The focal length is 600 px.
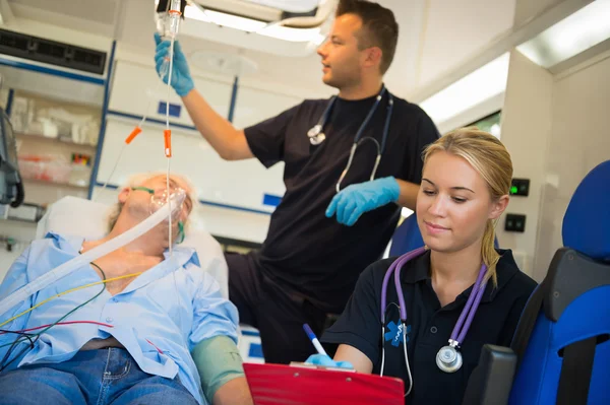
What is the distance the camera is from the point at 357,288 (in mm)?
1563

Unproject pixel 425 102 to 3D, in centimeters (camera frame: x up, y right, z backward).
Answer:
(68, 82, -406)

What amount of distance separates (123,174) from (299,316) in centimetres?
244

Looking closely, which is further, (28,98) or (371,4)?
(28,98)

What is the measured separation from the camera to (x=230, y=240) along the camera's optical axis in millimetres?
4375

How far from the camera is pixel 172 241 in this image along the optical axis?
6.86 ft

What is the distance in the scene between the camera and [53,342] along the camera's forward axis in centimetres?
150

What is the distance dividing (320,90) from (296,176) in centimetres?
228

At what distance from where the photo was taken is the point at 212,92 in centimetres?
439

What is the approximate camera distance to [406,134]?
7.39 ft

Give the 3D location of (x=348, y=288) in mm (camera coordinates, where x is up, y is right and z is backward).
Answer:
(-333, 166, -2305)

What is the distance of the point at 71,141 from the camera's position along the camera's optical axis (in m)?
4.31

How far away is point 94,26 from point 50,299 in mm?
2911

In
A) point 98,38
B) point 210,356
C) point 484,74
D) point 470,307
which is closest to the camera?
point 470,307

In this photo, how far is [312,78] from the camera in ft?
14.3

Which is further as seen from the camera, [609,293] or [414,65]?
[414,65]

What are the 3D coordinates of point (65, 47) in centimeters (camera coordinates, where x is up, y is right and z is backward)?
(105, -162, -406)

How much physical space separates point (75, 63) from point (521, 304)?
3552mm

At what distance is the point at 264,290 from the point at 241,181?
2174mm

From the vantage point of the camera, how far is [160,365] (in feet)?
5.06

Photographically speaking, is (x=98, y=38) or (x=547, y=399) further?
(x=98, y=38)

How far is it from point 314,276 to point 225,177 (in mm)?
2266

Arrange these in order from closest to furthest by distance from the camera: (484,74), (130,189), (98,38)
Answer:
(130,189)
(484,74)
(98,38)
